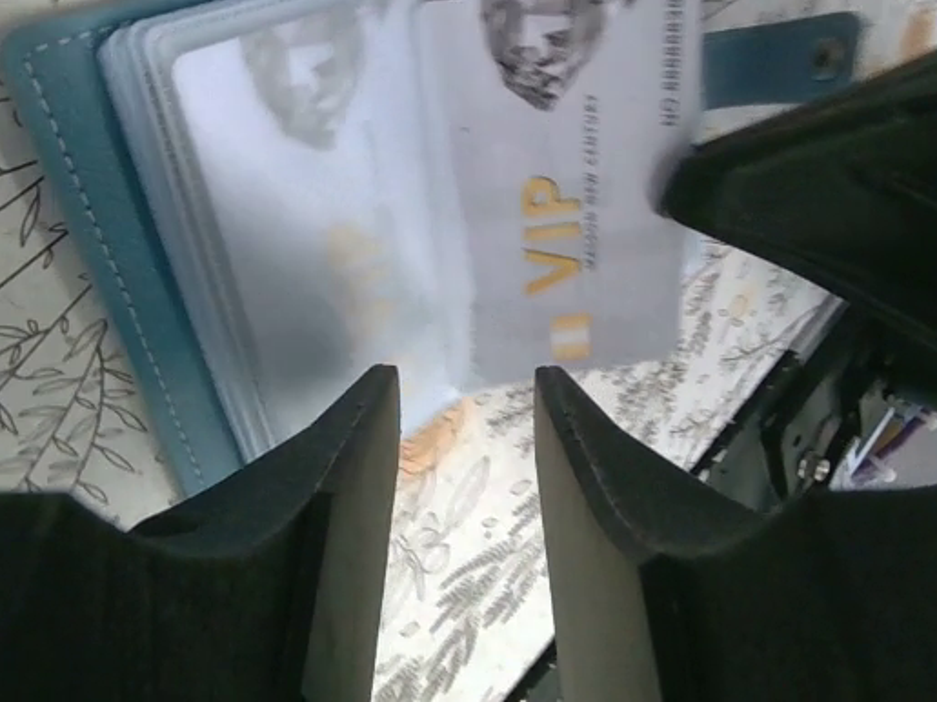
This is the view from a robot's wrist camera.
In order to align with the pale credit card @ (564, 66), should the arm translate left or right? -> Right
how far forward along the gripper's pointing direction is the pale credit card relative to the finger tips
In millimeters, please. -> 43 mm
